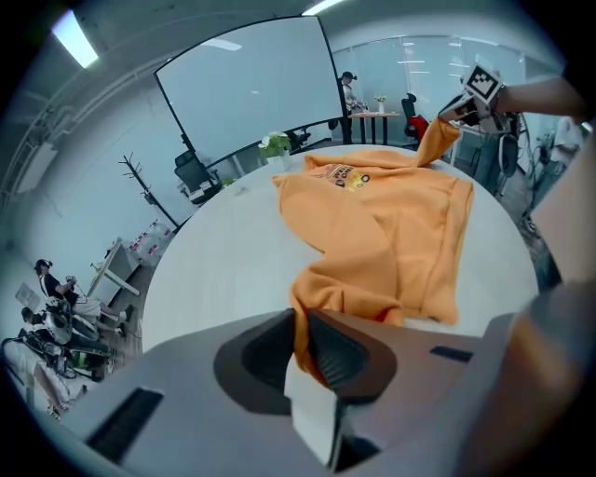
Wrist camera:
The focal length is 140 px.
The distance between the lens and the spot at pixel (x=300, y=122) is 0.869m.
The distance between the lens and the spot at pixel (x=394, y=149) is 0.429m.
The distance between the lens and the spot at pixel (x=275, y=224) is 0.293m.
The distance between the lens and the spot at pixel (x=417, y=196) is 0.186m.
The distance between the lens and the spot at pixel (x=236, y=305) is 0.188m.
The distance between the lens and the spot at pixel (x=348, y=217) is 0.183m.
